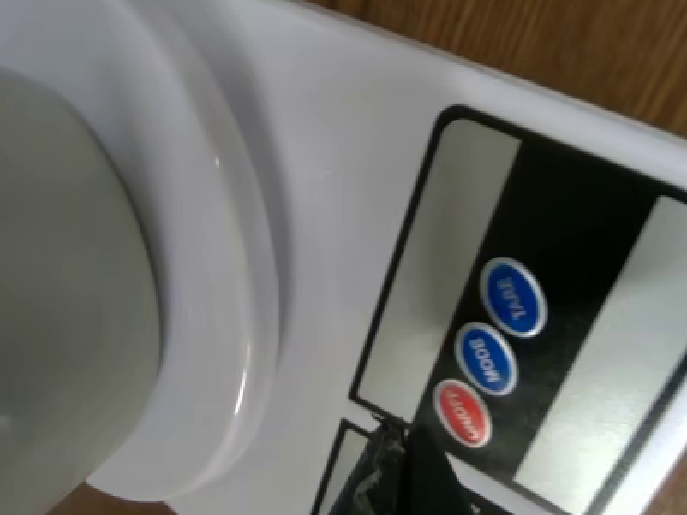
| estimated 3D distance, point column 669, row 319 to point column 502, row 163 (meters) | 0.038 |
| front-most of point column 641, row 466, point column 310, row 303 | point column 641, row 466 |
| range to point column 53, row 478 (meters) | 0.109 |
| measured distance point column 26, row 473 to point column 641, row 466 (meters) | 0.107 |
